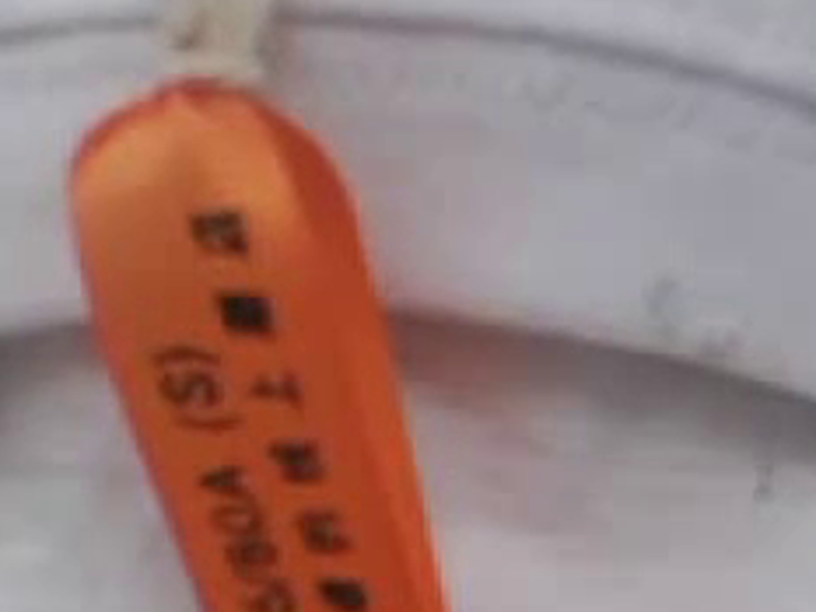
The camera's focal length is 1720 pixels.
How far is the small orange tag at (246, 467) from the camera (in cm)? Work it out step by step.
Actual span: about 1.4 cm
Endpoints: (158, 493), (404, 422)
Span in the image = sqrt((404 - 158)^2 + (493 - 422)^2) = 256 px
Depth = focal length * actual span / span in the image = 1720 * 1.4 / 256 = 9.4 cm
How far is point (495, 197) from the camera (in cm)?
10.1
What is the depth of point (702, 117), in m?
0.101
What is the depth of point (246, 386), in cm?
8.9
